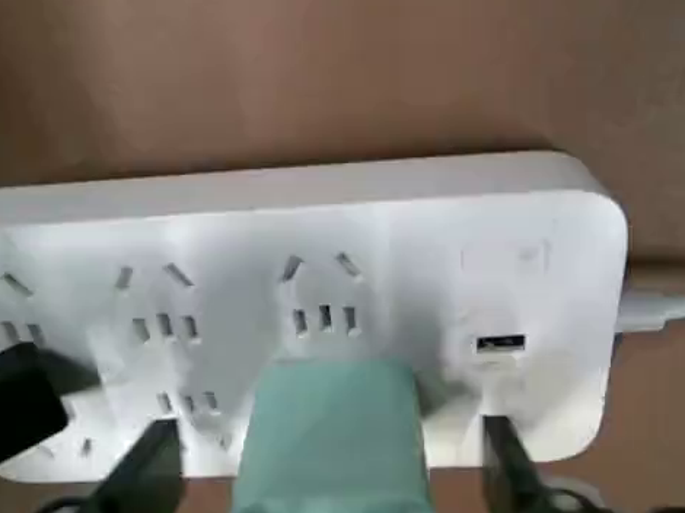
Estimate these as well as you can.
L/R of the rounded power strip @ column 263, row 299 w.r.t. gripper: left
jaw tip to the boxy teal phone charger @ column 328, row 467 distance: 4 centimeters
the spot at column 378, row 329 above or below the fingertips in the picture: above
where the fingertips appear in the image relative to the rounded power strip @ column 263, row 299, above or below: below
